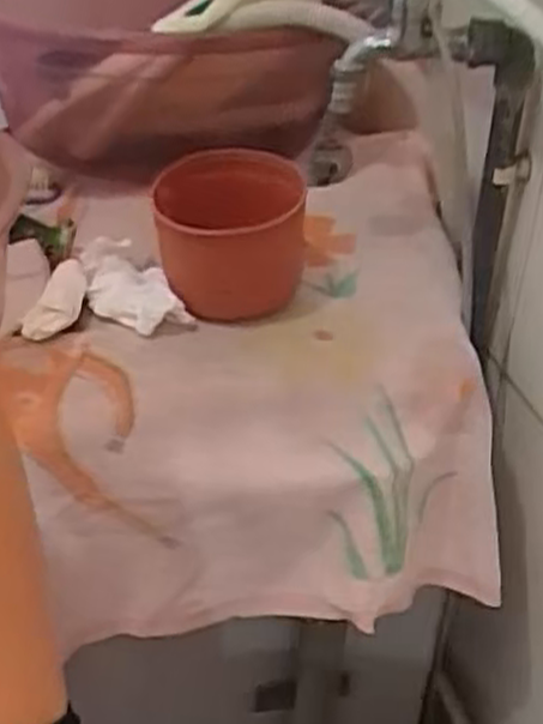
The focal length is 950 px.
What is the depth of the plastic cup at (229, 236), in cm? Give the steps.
Edges: (229, 149), (229, 322)
Actual span ≈ 11.8 cm
Span in the image = 322 - 149 = 173 px
Depth = focal length * actual span / span in the image = 950 * 11.8 / 173 = 64.8 cm
